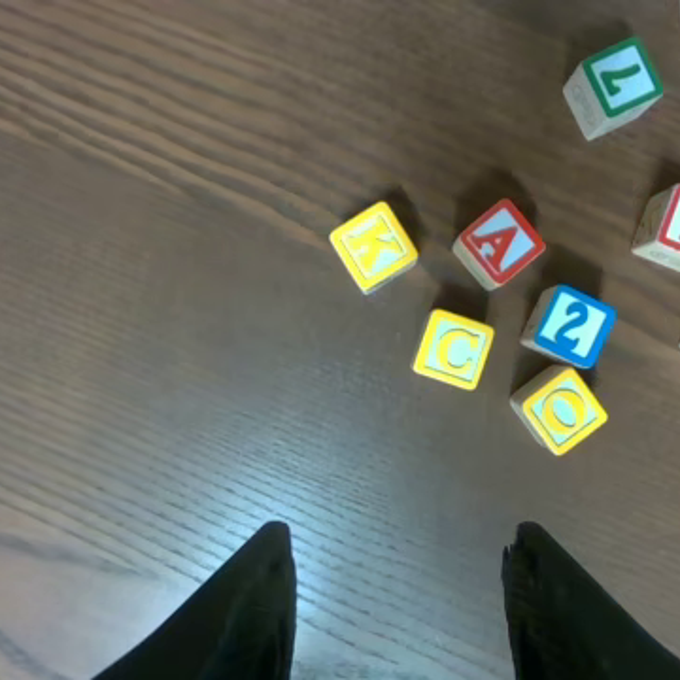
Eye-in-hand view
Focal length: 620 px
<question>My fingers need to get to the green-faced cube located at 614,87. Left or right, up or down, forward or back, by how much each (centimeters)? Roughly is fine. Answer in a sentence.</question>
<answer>Travel 10 centimeters to the right, 5 centimeters up and 23 centimeters forward.</answer>
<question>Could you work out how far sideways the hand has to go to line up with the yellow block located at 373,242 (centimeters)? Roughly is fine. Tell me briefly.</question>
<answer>Around 1 centimeter to the left.</answer>
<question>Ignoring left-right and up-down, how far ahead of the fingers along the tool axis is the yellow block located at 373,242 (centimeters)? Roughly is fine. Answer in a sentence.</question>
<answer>That'd be 19 centimeters.</answer>
